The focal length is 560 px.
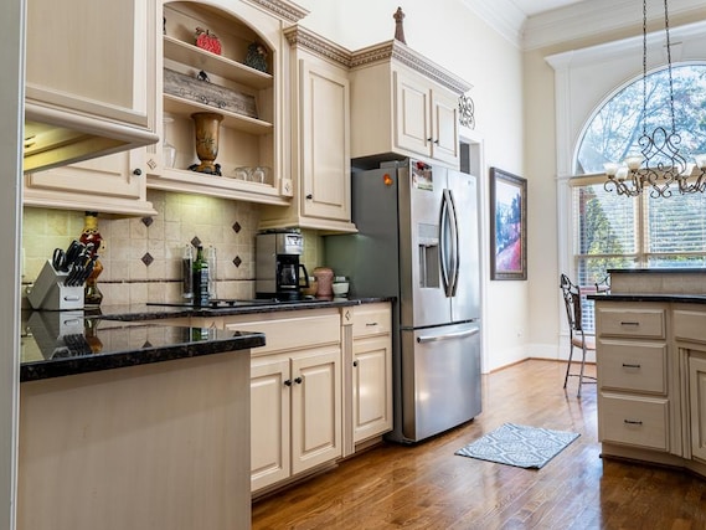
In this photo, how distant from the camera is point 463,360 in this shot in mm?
3725

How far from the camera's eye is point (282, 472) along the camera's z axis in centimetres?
256

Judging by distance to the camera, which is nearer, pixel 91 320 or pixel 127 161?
pixel 91 320

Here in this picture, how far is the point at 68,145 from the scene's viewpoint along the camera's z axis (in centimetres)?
115

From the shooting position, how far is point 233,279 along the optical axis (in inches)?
126

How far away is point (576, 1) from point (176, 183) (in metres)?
5.43

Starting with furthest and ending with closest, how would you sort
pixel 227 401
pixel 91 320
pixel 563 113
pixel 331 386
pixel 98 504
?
1. pixel 563 113
2. pixel 331 386
3. pixel 91 320
4. pixel 227 401
5. pixel 98 504

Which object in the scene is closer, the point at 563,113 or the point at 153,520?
the point at 153,520

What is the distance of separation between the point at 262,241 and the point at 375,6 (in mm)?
2236

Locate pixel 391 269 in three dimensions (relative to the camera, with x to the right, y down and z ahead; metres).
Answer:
(0.23, 0.03, 3.35)

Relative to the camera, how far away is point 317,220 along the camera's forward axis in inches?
128

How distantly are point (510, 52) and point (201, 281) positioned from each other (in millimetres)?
5137

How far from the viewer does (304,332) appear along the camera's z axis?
107 inches

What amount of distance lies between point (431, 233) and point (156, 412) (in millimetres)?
2611

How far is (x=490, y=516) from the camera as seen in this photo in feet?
7.55

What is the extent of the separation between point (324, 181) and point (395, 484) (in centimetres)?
172

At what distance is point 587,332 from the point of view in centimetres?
632

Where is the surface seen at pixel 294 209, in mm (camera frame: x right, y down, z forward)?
(-331, -317, 3174)

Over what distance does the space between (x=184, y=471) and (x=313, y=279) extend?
236 centimetres

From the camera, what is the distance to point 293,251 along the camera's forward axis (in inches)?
126

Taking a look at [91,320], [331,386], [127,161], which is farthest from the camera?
[331,386]

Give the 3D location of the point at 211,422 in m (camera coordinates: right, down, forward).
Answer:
(-0.29, 0.33, 1.17)

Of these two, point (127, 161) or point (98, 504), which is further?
point (127, 161)
